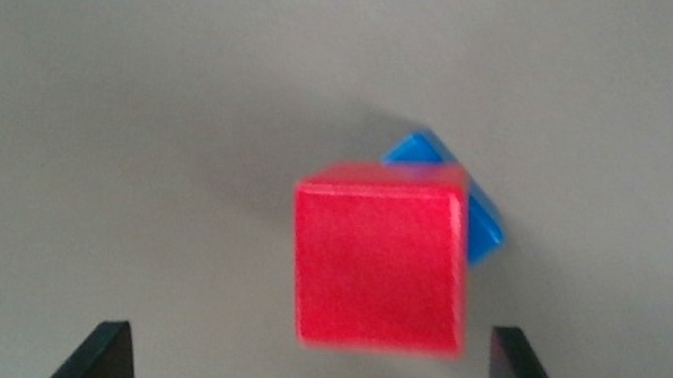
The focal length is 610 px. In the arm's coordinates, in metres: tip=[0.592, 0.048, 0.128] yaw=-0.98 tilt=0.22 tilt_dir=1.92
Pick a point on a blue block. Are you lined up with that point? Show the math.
Blue block: at (422, 147)
Where the gripper would land: (336, 311)
Error right in the picture ≈ 0.018 m
Error up in the picture ≈ 0.042 m
Picture right, in the arm's axes = (cos(yaw), sin(yaw)) = (cos(-0.98), sin(-0.98)) = (0.557, -0.830)
Picture up, in the arm's axes = (-sin(yaw), cos(yaw)) = (0.830, 0.557)
Move = error right × picture right + error up × picture up = 0.018 × (0.557, -0.830) + 0.042 × (0.830, 0.557) = (0.045, 0.008) m
Target = tip + move = (0.592, 0.048) + (0.045, 0.008) = (0.637, 0.056) m
Length of the move = √(0.045² + 0.008²) = 0.046 m
Lined up (within 0.02 m)? 0.046 ≥ 0.02, so no
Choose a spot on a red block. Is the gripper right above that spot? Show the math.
Red block: at (379, 230)
Where the gripper would land: (336, 311)
Error right in the picture ≈ 0.014 m
Error up in the picture ≈ 0.026 m
Picture right, in the arm's axes = (cos(yaw), sin(yaw)) = (cos(-0.98), sin(-0.98)) = (0.557, -0.830)
Picture up, in the arm's axes = (-sin(yaw), cos(yaw)) = (0.830, 0.557)
Move = error right × picture right + error up × picture up = 0.014 × (0.557, -0.830) + 0.026 × (0.830, 0.557) = (0.029, 0.003) m
Target = tip + move = (0.592, 0.048) + (0.029, 0.003) = (0.621, 0.051) m
Length of the move = √(0.029² + 0.003²) = 0.029 m
Lined up (within 0.02 m)? 0.029 ≥ 0.02, so no
